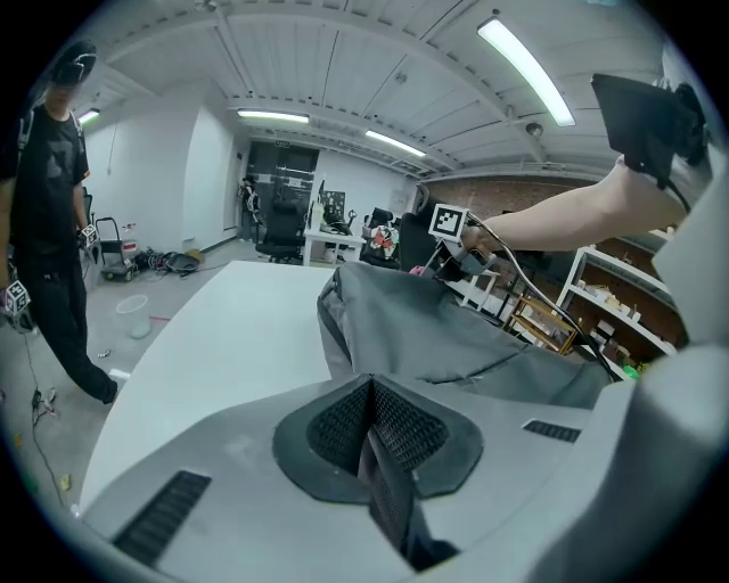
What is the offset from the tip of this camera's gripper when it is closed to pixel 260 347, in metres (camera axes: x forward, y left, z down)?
(0.117, 0.171, 0.033)

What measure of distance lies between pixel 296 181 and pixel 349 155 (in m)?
1.588

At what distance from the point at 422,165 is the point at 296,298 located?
4.864 meters

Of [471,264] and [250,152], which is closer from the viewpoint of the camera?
[471,264]

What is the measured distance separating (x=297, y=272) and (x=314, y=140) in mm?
4672

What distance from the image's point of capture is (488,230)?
0.966 ft

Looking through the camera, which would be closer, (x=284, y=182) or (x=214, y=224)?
(x=214, y=224)

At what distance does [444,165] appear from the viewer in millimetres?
3239

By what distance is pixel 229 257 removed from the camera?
2519 millimetres

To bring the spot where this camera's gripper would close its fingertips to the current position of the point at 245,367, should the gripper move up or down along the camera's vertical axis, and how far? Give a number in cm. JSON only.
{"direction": "down", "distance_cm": 4.9}

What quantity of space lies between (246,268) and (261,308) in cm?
23.5

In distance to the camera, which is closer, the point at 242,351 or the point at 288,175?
the point at 242,351

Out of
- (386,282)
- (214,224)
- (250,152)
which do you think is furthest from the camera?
(250,152)

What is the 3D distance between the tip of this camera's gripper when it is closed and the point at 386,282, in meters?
0.198

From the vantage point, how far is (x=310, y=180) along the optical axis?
4.085 metres

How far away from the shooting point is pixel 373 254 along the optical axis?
2.504 m

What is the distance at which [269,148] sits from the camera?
3379 mm

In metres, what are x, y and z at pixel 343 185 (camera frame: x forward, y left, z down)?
(4.281, 0.706, -2.893)

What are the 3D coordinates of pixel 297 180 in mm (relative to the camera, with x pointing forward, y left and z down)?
(3995, 1918, -2962)

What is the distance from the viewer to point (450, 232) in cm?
31.5

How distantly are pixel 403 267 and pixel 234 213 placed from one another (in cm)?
478.8

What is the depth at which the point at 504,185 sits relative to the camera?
7.829 feet

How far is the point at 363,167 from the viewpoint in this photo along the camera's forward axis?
420.4 cm

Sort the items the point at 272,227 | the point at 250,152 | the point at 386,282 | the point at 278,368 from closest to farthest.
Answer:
the point at 278,368, the point at 386,282, the point at 272,227, the point at 250,152

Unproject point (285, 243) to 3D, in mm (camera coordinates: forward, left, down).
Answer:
(2250, 1181, -667)

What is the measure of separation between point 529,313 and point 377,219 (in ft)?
8.883

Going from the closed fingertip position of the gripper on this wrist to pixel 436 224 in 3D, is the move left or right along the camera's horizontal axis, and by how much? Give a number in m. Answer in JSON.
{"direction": "right", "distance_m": 0.130}
